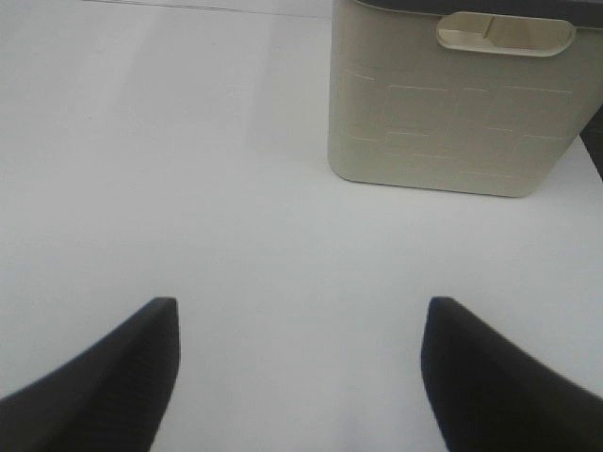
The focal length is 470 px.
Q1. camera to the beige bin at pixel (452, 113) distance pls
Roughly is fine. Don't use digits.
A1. thirty-eight centimetres

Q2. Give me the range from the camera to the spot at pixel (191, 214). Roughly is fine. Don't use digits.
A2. forty-four centimetres

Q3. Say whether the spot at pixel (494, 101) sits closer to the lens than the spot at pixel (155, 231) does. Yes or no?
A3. yes

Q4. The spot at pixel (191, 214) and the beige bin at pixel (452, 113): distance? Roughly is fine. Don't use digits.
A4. twenty-five centimetres

